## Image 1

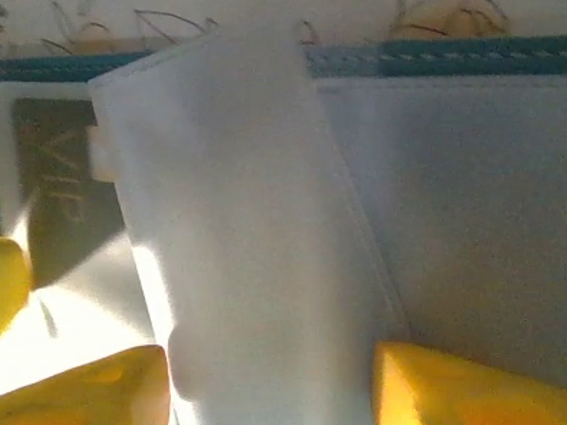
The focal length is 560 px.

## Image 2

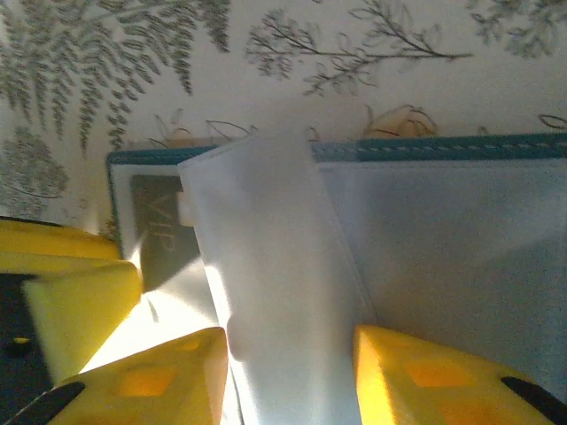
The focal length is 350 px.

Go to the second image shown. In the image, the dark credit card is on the left.
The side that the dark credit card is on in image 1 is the left.
